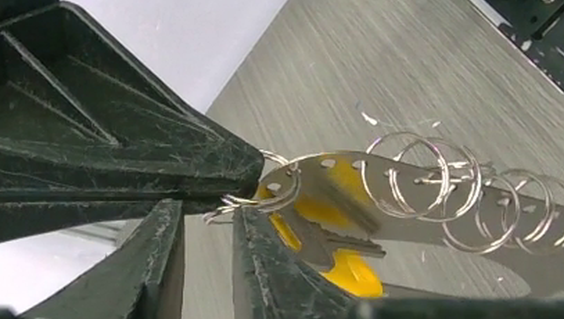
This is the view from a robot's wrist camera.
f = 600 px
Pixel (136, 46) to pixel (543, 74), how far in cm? Roughly 56.3 cm.
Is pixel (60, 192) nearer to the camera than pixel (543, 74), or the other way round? Pixel (60, 192).
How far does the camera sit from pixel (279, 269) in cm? Roughly 10.0 cm.
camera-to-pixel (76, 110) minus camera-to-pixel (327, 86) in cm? Roughly -57.8 cm.
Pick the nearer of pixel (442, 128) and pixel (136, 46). Pixel (442, 128).
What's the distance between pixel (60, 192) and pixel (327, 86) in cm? Roughly 60.2 cm.
